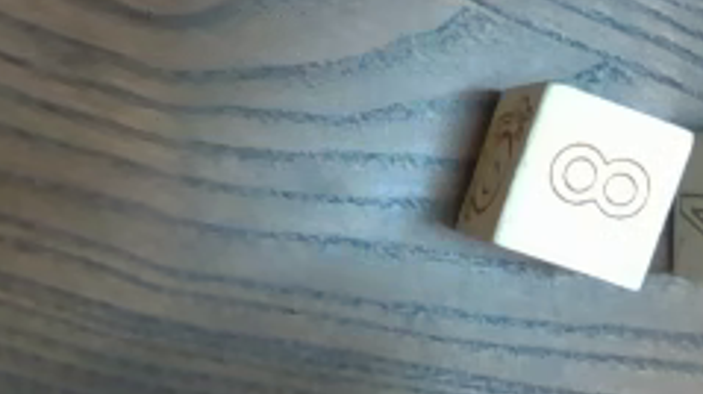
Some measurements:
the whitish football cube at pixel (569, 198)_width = 3.7 cm
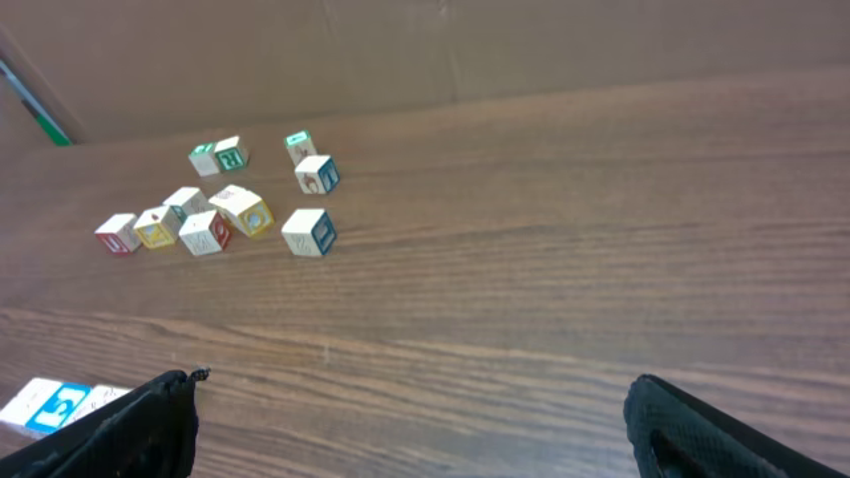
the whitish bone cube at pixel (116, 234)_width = 4.1 cm
